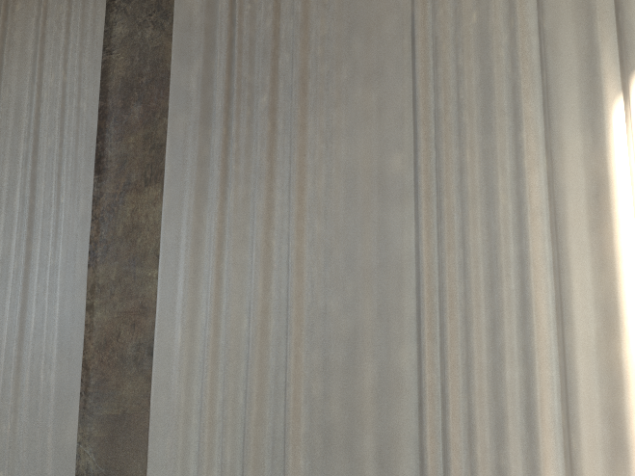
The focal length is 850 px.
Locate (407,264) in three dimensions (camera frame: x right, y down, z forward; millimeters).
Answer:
(691, 210, 6652)

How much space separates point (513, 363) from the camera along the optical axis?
6.04 meters

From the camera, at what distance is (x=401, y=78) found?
280 inches

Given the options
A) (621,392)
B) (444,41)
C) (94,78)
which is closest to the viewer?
(621,392)

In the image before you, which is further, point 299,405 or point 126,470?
point 126,470

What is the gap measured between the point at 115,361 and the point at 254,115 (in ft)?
8.84

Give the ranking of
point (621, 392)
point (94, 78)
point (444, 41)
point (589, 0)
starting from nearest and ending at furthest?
point (621, 392) → point (589, 0) → point (444, 41) → point (94, 78)

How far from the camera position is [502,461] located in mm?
5864

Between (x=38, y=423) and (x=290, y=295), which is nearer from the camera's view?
(x=290, y=295)

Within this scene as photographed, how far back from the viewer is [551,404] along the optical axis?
5.89 metres

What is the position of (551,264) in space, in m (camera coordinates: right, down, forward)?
(1.66, 0.20, 6.19)

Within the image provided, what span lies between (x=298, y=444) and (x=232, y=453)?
0.62 metres

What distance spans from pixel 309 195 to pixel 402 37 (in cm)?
150

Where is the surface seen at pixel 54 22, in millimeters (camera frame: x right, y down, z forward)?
(-2950, -2413, 9490)

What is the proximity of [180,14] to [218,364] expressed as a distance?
11.9 ft

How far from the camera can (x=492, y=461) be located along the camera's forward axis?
5939 millimetres

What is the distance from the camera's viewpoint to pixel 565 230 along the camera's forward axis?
610 cm

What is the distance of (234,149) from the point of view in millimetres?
7742

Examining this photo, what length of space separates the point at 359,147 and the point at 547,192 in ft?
5.18

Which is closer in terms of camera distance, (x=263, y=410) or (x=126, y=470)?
(x=263, y=410)

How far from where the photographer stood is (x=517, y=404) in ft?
19.5

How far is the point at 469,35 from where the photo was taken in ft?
22.8

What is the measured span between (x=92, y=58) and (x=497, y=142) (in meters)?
4.68
